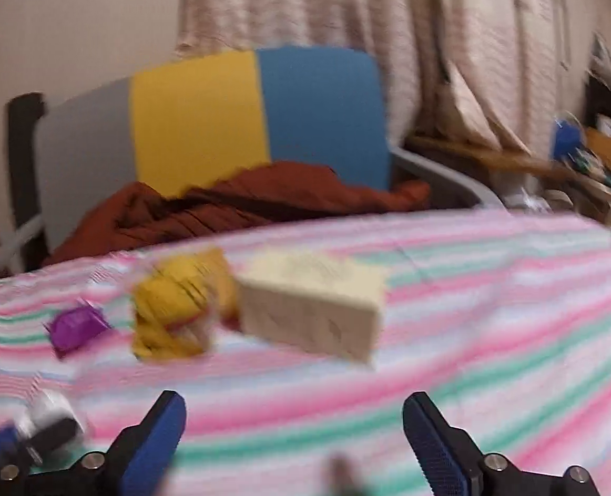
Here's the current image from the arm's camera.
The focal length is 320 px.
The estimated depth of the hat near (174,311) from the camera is 18.6 cm.
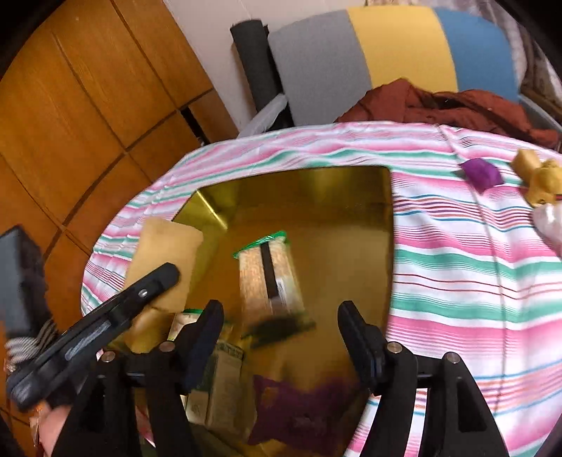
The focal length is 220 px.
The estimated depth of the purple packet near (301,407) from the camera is 10.0 cm.
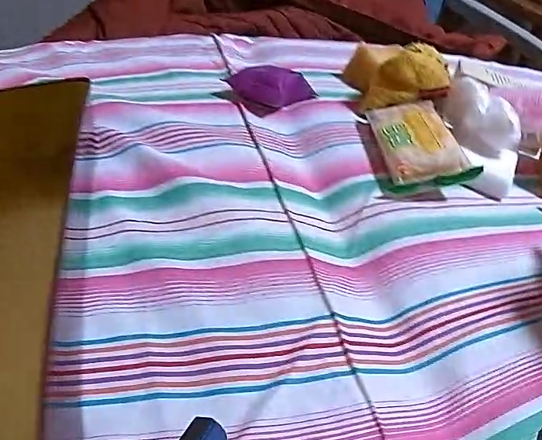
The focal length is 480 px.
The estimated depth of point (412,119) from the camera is 33.1 cm.
